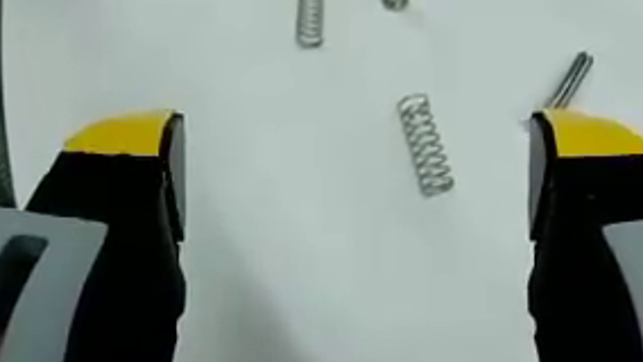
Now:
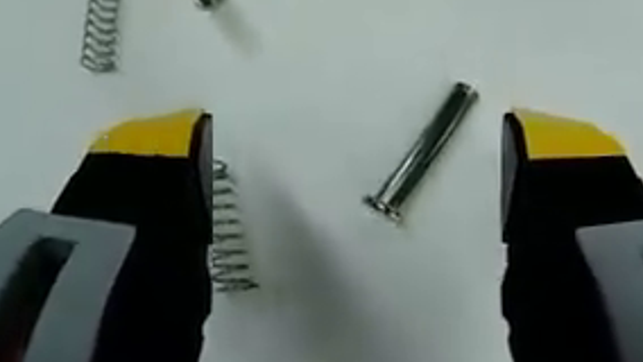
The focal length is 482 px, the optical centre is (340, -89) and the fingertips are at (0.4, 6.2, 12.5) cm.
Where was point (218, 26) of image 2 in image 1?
[405, 22]
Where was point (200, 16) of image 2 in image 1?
[388, 15]
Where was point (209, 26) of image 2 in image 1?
[397, 21]
